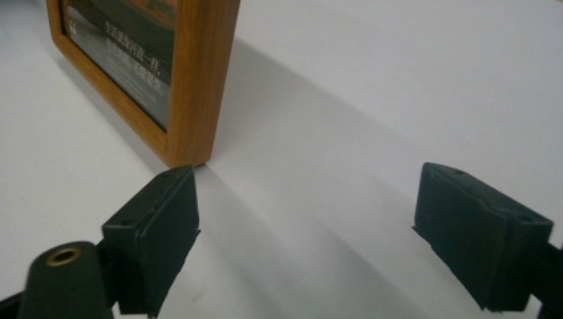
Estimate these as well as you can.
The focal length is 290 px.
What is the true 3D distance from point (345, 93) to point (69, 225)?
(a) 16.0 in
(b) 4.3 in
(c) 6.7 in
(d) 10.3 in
c
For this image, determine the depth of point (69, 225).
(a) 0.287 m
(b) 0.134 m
b
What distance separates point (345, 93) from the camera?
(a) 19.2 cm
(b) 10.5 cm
a
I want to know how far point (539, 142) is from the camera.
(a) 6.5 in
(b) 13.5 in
a
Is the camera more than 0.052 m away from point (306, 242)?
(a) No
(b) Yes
b
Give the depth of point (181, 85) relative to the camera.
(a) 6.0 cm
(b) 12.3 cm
b
